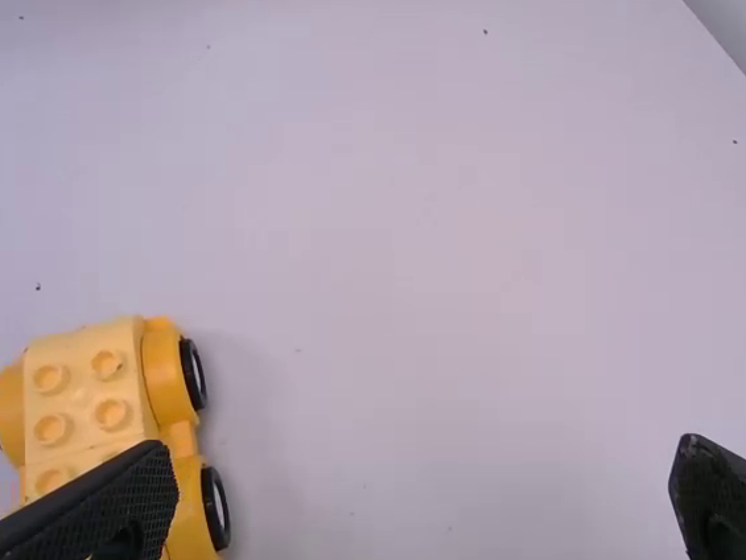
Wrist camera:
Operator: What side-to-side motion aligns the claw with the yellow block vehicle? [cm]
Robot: I'd say 10.2 cm to the left.
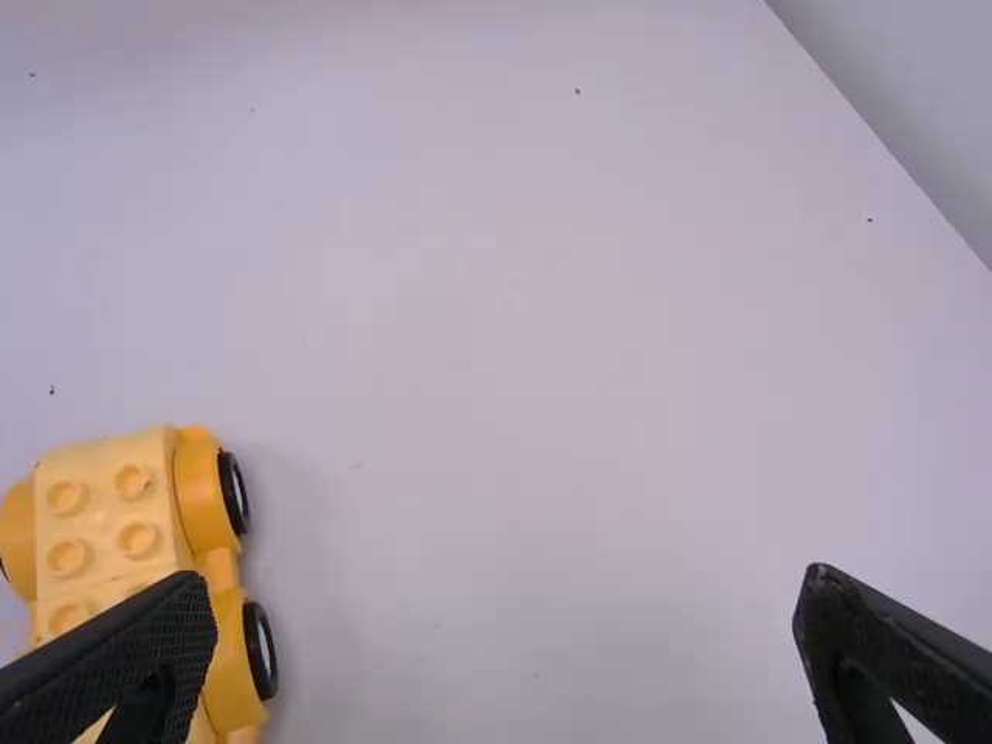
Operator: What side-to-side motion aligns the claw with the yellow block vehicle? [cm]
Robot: I'd say 10.2 cm to the left.
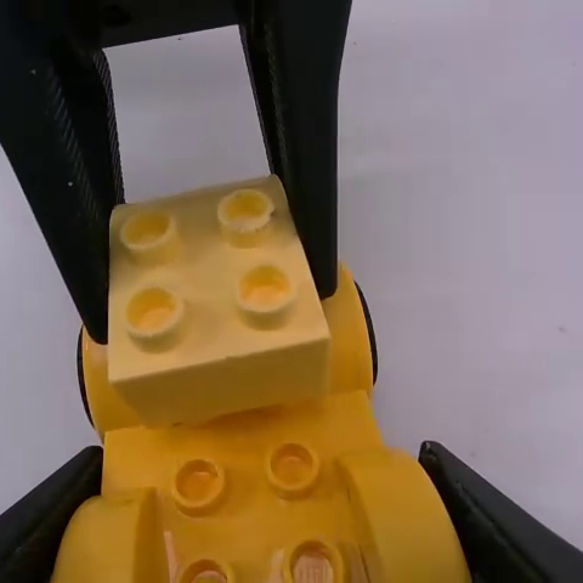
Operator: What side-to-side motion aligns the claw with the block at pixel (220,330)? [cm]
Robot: I'd say 0.6 cm to the left.
